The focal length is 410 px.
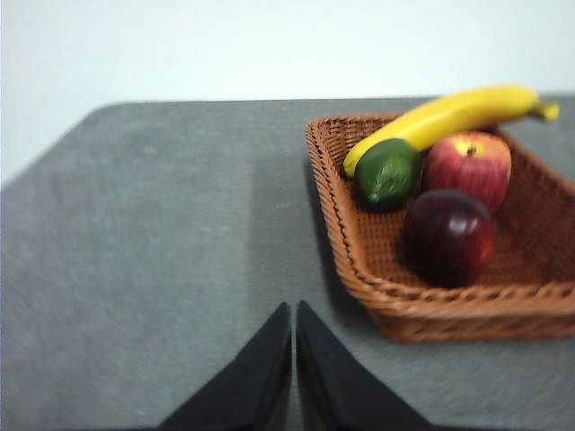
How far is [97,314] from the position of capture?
0.283 metres

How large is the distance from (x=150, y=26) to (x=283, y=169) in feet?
1.148

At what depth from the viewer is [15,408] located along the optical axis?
0.223 metres

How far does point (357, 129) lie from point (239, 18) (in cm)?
31.6

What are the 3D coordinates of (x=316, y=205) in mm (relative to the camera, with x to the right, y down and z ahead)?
(22, -11, 408)

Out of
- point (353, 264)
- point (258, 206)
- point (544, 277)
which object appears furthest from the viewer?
point (258, 206)

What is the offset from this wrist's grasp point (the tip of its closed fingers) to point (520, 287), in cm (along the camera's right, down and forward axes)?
(11.9, 0.8, 9.4)

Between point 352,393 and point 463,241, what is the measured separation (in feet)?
0.711

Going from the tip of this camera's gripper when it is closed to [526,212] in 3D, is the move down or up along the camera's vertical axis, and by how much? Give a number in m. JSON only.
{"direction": "up", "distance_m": 0.033}

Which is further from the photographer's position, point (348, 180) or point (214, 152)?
point (214, 152)

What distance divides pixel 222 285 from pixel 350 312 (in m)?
0.098

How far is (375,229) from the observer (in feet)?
1.175

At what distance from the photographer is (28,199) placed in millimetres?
411

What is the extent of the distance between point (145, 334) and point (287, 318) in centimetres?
19.1

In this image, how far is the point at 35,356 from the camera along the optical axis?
0.830 feet

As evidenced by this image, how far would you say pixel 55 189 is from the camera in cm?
43.0

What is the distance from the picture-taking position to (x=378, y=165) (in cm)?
35.5

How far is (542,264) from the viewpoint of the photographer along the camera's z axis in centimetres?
30.9

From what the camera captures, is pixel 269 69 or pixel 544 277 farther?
pixel 269 69

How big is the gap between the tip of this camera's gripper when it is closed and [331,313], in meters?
0.168

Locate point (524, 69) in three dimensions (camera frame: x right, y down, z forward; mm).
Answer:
(404, -258, 720)

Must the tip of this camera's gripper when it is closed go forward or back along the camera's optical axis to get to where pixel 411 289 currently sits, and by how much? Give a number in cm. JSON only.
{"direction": "forward", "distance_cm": 9.3}

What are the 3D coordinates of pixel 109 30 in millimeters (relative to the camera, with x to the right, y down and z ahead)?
(-283, -285, 627)

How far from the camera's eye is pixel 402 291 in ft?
0.707

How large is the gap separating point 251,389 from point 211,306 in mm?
221

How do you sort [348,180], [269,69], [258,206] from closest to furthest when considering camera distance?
[258,206] < [348,180] < [269,69]

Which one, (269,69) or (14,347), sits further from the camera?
(269,69)
